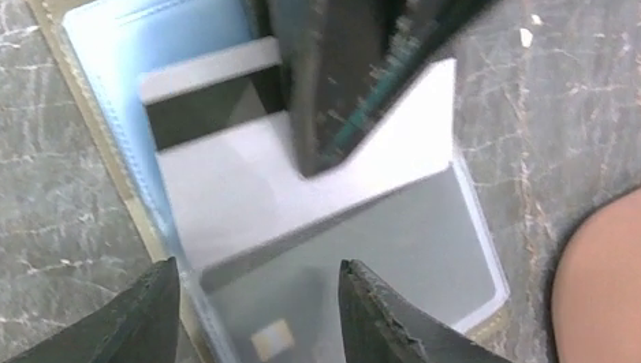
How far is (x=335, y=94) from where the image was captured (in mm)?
120

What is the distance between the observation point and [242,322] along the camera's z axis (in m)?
0.164

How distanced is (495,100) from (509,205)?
3.8 centimetres

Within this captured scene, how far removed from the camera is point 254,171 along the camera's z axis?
0.153 m

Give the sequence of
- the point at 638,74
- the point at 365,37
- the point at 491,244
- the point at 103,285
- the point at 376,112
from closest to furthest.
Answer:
the point at 365,37 → the point at 376,112 → the point at 103,285 → the point at 491,244 → the point at 638,74

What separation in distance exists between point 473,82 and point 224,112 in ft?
0.327

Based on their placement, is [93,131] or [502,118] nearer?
[93,131]

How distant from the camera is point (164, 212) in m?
0.155

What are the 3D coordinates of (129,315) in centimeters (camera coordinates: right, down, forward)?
(-3.3, 2.3, 9.9)

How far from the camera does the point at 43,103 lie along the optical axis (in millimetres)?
141

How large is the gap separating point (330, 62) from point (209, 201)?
57 mm

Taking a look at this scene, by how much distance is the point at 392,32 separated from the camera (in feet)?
0.361

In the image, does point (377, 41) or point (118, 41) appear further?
point (118, 41)

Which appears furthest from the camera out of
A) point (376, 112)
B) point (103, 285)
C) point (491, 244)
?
point (491, 244)

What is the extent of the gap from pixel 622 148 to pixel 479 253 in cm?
8.7

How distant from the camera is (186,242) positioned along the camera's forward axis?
0.493 ft

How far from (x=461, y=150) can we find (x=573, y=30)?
2.64 inches

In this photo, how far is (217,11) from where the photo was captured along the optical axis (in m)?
0.158

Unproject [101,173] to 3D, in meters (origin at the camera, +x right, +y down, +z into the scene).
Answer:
(-0.057, -0.002, 0.149)

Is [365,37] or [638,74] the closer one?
[365,37]

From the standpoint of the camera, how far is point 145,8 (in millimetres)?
150

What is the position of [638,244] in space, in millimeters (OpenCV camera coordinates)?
(106, 22, 207)
